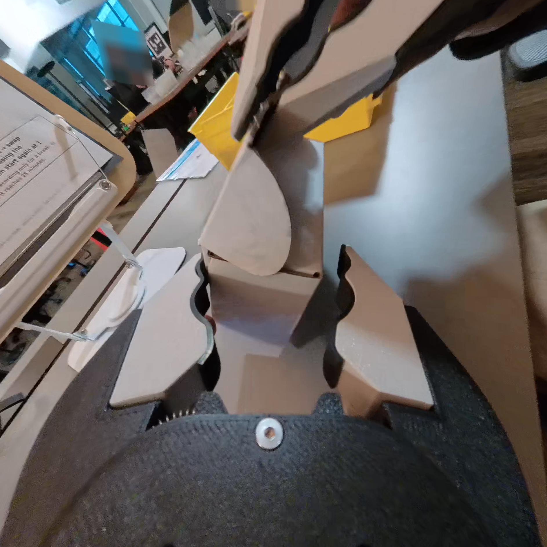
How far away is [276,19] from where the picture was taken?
88 mm

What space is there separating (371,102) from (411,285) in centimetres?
25.0

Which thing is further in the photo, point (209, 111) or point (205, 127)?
point (209, 111)

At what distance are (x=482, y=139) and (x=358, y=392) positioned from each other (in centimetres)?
28.1

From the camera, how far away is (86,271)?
2.913 meters

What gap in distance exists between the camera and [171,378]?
2.55 inches

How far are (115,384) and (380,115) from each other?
0.407 meters

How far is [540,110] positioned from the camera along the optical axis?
1.029m

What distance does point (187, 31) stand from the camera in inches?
81.06

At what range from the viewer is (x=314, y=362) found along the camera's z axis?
0.605 feet

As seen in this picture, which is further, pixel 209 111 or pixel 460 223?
pixel 209 111

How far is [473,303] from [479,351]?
0.032m

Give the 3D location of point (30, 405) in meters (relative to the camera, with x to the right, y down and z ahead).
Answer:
(-0.379, 0.207, 0.364)

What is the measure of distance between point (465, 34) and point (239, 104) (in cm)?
14.6

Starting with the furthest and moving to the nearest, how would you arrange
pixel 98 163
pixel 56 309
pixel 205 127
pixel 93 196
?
pixel 56 309, pixel 205 127, pixel 98 163, pixel 93 196

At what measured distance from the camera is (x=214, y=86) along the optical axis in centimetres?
289.4

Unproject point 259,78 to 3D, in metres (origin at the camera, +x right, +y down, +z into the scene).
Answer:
(-0.006, -0.078, 0.094)

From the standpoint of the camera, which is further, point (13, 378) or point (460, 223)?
point (13, 378)

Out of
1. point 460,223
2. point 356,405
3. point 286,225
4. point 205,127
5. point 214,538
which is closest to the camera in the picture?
point 214,538

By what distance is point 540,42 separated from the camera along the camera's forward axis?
0.214 metres

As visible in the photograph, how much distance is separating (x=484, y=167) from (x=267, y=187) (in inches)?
8.78

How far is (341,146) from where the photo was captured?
1.087 ft

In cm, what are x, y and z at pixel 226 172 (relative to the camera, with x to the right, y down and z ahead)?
(-9.8, -21.3, 49.4)
